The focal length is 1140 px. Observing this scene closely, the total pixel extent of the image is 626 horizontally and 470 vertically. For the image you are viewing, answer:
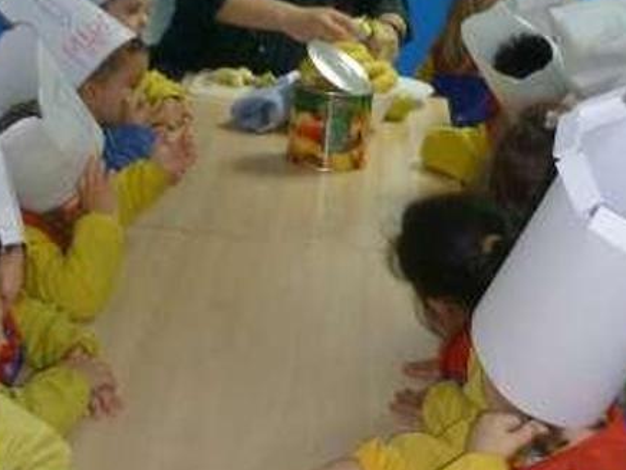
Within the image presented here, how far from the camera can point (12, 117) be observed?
1.16m

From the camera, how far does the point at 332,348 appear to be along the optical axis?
1.14 metres

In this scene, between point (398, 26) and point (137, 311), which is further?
point (398, 26)

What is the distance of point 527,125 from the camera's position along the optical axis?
4.26 ft

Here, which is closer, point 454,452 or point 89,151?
point 454,452

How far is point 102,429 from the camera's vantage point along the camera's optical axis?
96 centimetres

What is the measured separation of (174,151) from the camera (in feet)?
5.07

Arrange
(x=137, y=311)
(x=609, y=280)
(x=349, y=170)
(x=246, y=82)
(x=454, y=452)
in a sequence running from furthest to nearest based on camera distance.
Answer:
(x=246, y=82), (x=349, y=170), (x=137, y=311), (x=454, y=452), (x=609, y=280)

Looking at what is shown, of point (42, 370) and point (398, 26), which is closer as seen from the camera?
point (42, 370)

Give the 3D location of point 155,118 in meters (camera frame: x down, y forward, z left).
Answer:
(-0.17, 1.63, 0.23)

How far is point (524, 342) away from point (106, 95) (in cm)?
85

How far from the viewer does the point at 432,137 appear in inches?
65.5

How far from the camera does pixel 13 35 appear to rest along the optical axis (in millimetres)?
1159

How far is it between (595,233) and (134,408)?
1.47 ft

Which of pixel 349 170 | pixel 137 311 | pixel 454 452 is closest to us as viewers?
pixel 454 452

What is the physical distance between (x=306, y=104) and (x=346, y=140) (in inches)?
3.3

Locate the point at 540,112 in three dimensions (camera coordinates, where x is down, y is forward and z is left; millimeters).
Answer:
(-144, 1362, -269)

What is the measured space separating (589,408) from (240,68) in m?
1.37

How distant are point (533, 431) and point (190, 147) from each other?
85cm

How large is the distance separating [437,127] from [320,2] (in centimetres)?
45

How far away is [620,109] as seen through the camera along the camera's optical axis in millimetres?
846

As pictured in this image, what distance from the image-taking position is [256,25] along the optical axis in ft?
6.43

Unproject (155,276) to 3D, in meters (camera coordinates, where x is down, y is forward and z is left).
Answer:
(0.05, 1.26, 0.17)
